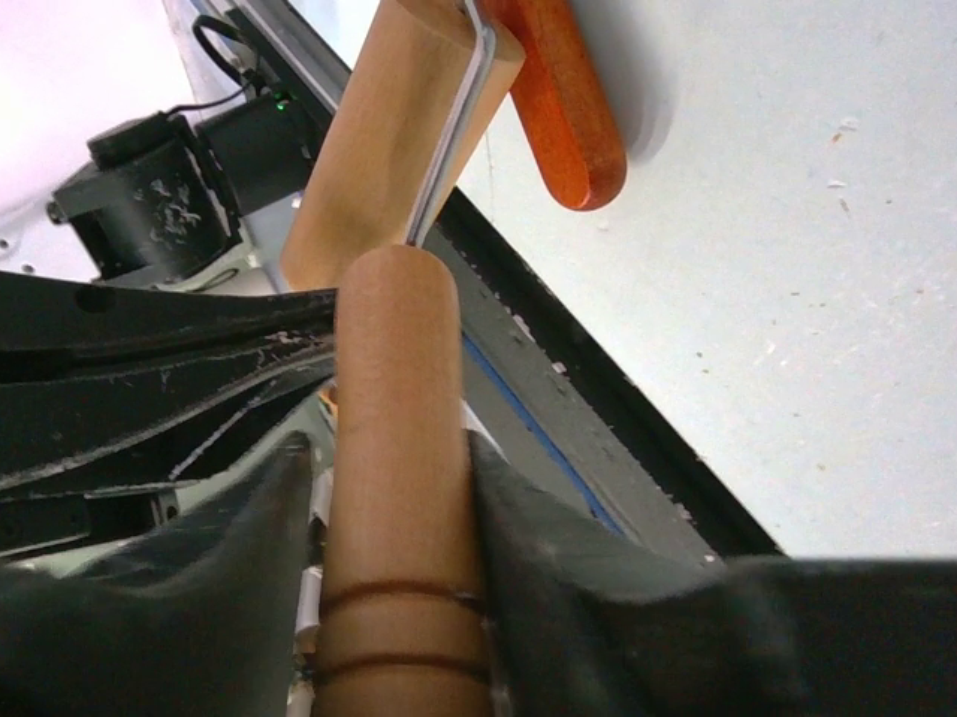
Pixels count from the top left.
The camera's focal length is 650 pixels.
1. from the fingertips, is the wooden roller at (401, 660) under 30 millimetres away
No.
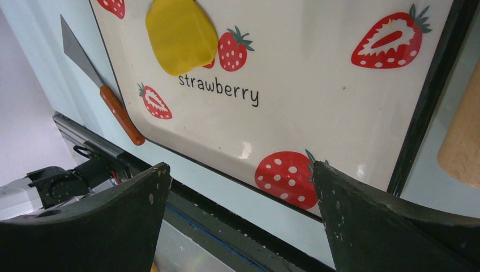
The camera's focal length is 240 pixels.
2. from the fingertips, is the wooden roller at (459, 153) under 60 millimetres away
No.
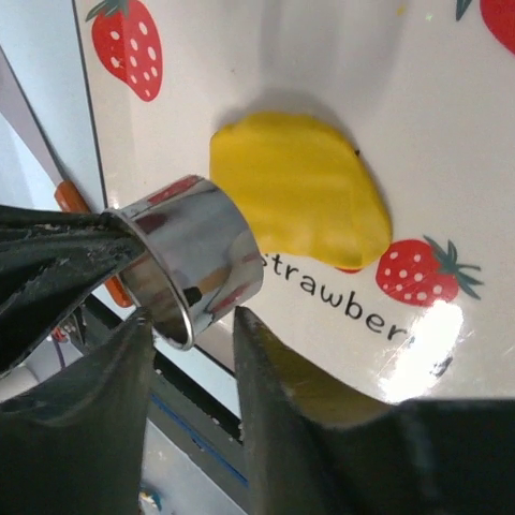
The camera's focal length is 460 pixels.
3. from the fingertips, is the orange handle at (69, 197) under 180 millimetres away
No.
